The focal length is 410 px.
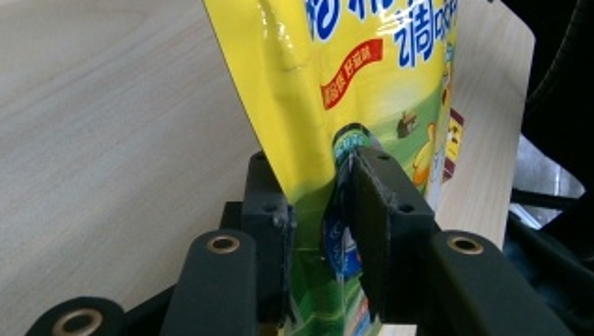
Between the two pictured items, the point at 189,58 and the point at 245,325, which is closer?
the point at 245,325

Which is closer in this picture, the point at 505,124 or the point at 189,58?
the point at 189,58

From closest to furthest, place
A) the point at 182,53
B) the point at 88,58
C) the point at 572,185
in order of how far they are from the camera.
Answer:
the point at 88,58 < the point at 182,53 < the point at 572,185

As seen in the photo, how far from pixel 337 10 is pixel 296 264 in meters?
0.06

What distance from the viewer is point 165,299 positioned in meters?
0.07

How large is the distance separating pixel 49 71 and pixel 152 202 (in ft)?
0.22

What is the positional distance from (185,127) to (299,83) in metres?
0.11

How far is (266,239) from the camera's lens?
0.08 meters

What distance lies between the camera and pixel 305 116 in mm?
81

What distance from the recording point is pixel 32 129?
0.14 m

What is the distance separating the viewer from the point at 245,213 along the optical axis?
78 mm

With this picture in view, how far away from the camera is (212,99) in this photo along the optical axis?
0.629 feet

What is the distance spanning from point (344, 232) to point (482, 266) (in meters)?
0.04

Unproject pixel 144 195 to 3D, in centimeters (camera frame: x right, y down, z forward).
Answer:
(-5.8, 1.0, 15.2)

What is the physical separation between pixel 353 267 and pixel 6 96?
0.450ft

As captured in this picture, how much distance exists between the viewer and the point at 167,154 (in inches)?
6.51

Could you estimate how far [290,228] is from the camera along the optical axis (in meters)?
0.08

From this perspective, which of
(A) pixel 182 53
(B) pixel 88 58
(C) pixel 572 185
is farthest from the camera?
(C) pixel 572 185

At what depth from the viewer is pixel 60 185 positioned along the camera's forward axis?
138 mm

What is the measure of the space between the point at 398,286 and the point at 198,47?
167mm

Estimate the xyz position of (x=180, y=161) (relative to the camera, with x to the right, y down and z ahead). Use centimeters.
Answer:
(-4.9, -0.3, 16.7)

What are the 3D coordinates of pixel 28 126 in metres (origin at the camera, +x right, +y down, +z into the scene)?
(-0.097, -0.015, 0.142)

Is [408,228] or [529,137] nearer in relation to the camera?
[408,228]
